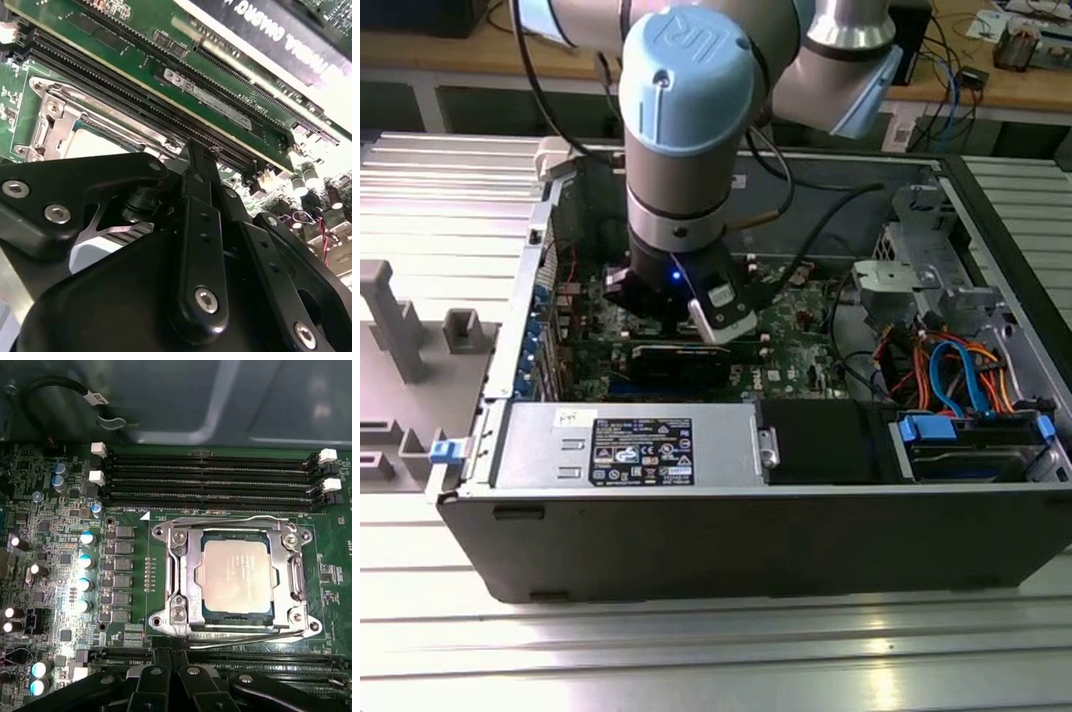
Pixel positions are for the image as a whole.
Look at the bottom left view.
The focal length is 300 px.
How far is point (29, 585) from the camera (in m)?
0.185
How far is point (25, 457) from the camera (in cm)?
20.9
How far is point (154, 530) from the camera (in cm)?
19.3
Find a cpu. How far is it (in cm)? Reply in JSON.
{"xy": [237, 575], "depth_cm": 17.8}
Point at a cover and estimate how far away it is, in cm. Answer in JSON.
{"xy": [281, 548], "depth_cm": 18.3}
